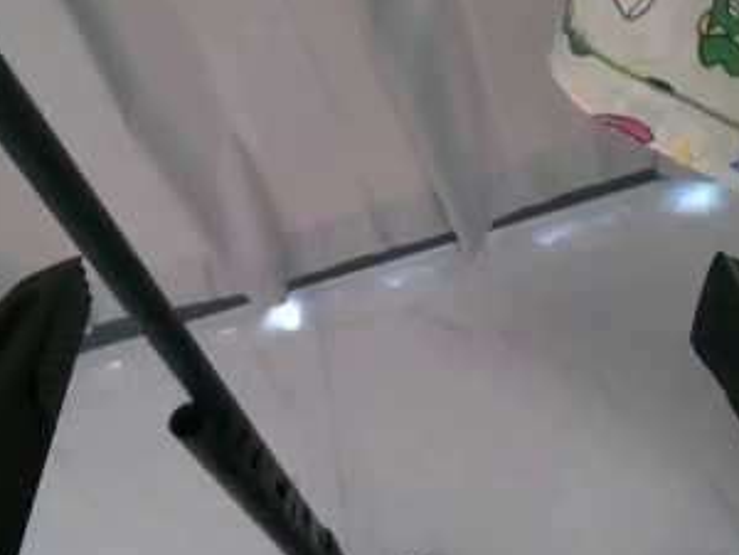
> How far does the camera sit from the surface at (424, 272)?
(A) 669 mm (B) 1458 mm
B
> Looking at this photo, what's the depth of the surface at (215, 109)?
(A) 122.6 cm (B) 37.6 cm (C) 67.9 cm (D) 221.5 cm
A
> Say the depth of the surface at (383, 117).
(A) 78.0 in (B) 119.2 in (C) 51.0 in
C
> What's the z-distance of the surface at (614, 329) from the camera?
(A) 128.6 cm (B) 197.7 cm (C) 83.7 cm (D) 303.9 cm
A
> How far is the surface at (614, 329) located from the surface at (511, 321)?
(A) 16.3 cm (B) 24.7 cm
A
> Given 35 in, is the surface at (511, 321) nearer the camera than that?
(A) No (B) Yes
A
